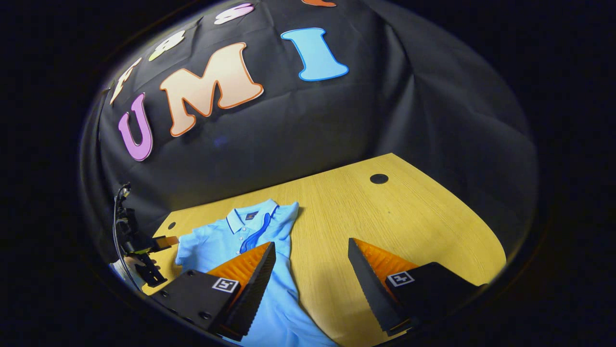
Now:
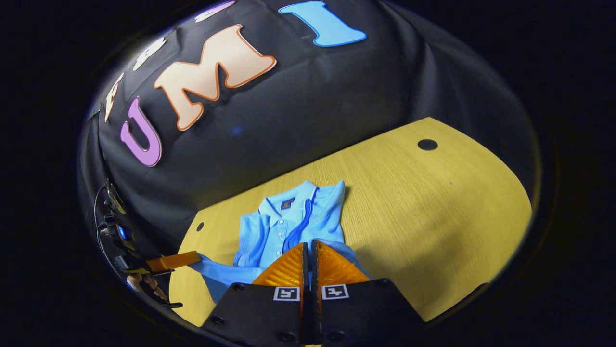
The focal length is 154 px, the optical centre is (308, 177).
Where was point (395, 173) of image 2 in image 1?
[343, 200]
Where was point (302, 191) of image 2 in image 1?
[265, 207]
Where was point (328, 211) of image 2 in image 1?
[282, 223]
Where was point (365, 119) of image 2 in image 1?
[330, 151]
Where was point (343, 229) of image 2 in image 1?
[291, 239]
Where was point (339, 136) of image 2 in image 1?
[304, 163]
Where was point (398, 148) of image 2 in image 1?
[352, 180]
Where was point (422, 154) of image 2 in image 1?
[371, 186]
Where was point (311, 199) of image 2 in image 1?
[270, 214]
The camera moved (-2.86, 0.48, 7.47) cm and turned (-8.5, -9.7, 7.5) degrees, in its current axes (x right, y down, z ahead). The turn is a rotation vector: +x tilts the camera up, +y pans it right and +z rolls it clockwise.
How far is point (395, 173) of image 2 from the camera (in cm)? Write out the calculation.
Same point in image 1: (343, 200)
Lens distortion: too large to triangulate
Depth by eye ≈ 29.1 cm
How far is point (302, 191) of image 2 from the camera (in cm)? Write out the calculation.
Same point in image 1: (265, 207)
Lens distortion: small
Without the rotation = (265, 207) rotated by (8.5, 9.7, -7.5) degrees = (295, 187)
Parallax in x = 295 - 302 = -7 px, too small to triangulate
Depth by eye ≈ 38.0 cm
